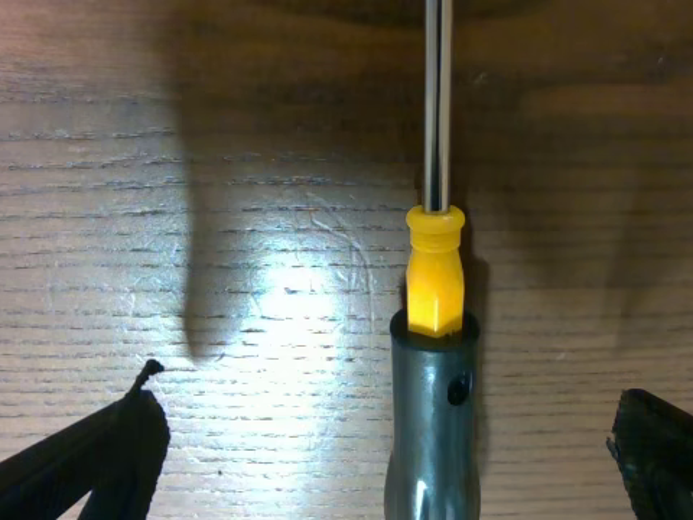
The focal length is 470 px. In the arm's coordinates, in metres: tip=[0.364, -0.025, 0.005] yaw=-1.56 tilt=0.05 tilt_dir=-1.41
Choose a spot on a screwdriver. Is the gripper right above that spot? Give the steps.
Screwdriver: at (433, 475)
Going straight down, the gripper lands at: (383, 412)
Gap right in the image ≈ 0.011 m
Gap up in the image ≈ -0.013 m
Image right, in the arm's axes = (cos(yaw), sin(yaw)) = (cos(-1.56), sin(-1.56)) = (0.011, -1.000)
Image up, in the arm's axes = (-sin(yaw), cos(yaw)) = (1.000, 0.011)
Move = gap right · image right + gap up · image up = 0.011 · (0.011, -1.000) + (-0.013) · (1.000, 0.011) = (-0.013, -0.011) m
Target = tip + move = (0.364, -0.025) + (-0.013, -0.011) = (0.351, -0.036) m
Distance to move = √((-0.013)² + (-0.011)²) = 0.017 m
Lined up (within 0.02 m)? 0.017 < 0.02, so yes
